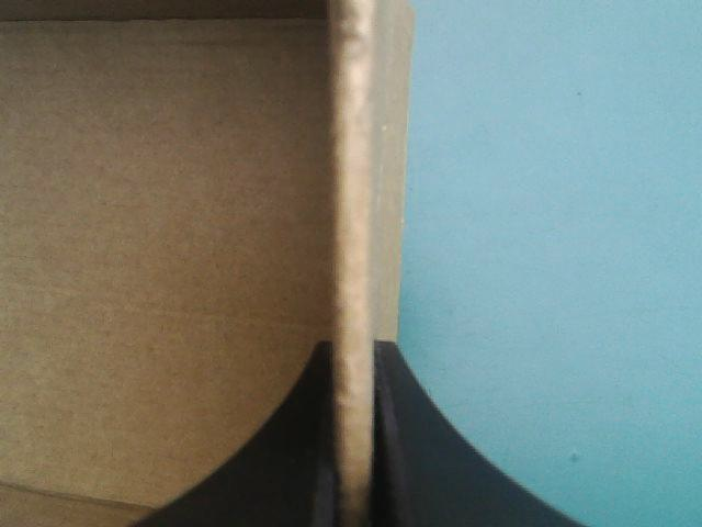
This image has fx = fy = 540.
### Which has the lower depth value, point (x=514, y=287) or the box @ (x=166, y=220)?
the box @ (x=166, y=220)

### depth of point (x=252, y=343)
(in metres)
roughly 0.171 meters

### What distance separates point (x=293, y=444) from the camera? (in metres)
roughly 0.079 meters

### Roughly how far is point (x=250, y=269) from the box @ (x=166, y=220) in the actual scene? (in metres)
roughly 0.029 meters

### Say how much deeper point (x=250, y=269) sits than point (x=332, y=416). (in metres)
roughly 0.079 meters

